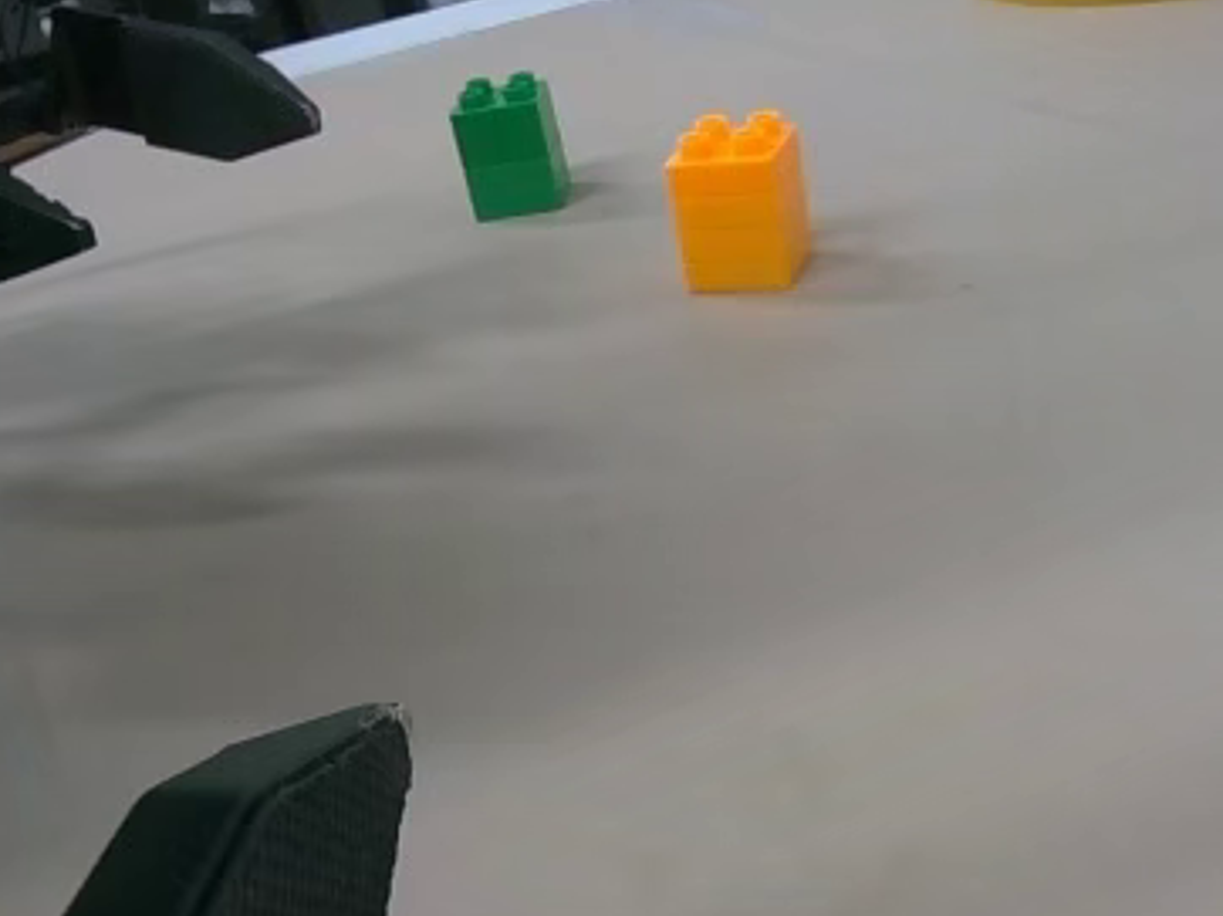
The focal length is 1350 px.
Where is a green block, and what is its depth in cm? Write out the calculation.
Pixel: (505, 126)
Edge pixels: (498, 88), (523, 214)
Size in pixels = √((523 - 498)² + (214 - 88)²) = 128 px
True size ≈ 4.1 cm
Distance = focal length · true size / size in pixels = 1350 · 4.1 / 128 = 43.2 cm
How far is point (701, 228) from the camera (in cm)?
36.5
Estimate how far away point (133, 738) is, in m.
0.240
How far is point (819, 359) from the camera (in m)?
0.326
